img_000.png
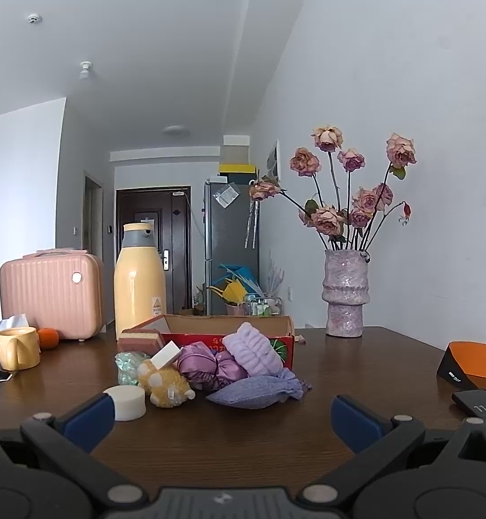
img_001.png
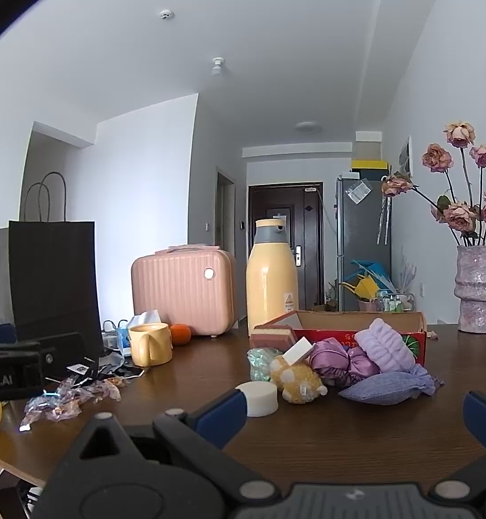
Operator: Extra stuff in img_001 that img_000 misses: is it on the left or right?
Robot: Left
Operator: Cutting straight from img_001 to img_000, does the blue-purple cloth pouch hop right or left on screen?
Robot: Left
